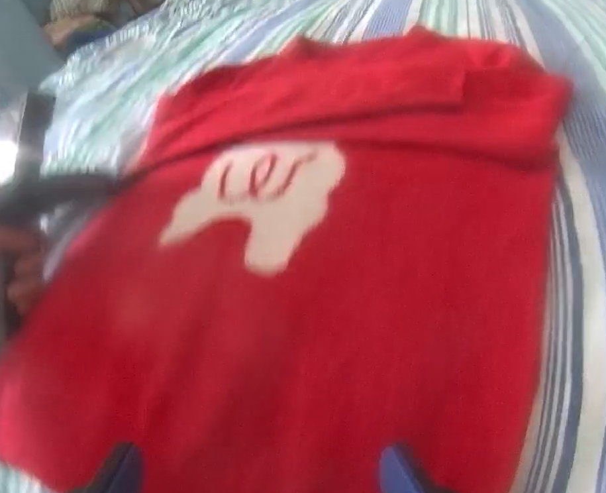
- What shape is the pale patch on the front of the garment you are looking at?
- An irregular, animal-like silhouette
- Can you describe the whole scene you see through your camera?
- A red garment with a pale patch on it is spread out on a striped cloth, with its upper part folded over. At the left edge there is a dark device with part of a hand near it, and two bluish gripper tips show at the bottom of the view.
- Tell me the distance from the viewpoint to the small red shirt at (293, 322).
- Roughly 18.9 centimetres.
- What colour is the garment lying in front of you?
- The garment is red.
